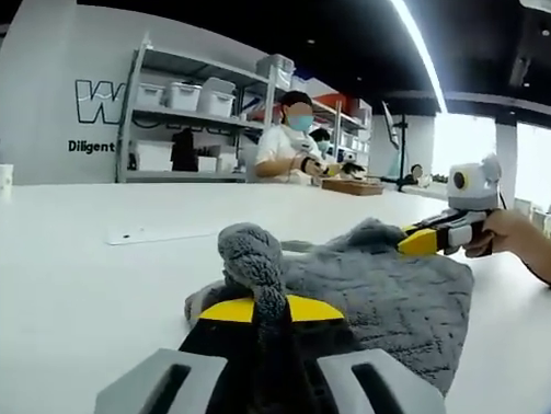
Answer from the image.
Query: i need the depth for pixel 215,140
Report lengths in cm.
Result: 276.5 centimeters.
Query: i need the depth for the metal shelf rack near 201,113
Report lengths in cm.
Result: 192.7 centimeters.
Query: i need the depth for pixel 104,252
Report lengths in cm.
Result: 21.6 centimeters.
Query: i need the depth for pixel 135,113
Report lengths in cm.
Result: 175.9 centimeters.
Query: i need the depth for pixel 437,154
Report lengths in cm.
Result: 438.6 centimeters.
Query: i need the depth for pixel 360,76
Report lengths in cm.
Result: 372.0 centimeters.
